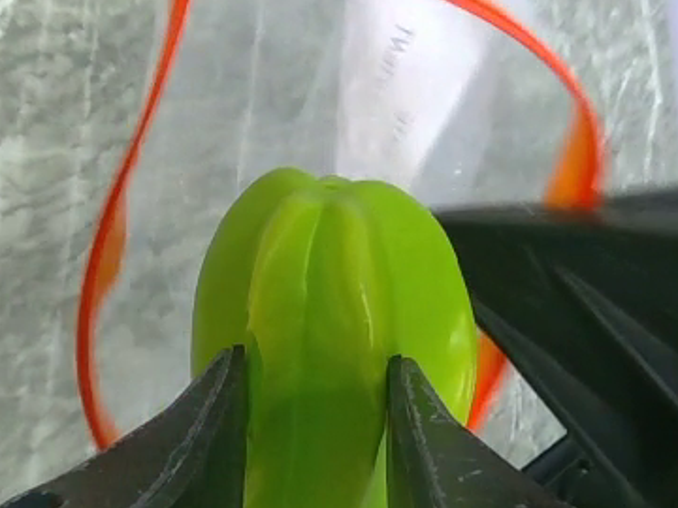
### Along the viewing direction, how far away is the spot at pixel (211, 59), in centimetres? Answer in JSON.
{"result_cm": 33.1}

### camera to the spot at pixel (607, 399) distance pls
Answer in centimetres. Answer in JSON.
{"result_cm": 16.0}

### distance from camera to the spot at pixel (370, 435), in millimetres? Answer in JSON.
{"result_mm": 138}

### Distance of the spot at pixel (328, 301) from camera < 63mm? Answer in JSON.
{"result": false}

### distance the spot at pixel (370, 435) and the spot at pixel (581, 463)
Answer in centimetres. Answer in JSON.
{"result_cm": 42.9}

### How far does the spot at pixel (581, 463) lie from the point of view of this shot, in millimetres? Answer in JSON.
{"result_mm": 517}

